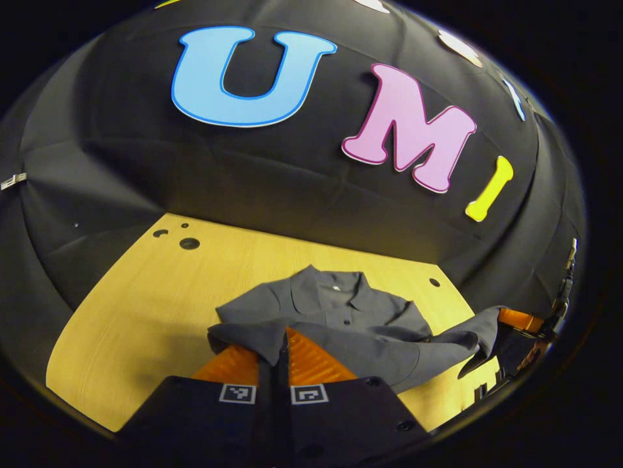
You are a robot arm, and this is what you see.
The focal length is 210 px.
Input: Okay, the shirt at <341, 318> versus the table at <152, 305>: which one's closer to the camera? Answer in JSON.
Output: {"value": "table"}
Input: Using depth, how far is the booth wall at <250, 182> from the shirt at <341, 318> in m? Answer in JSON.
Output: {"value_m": 0.418}
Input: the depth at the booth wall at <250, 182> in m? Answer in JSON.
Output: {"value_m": 0.478}
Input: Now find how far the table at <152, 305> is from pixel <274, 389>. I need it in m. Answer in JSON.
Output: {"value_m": 0.350}
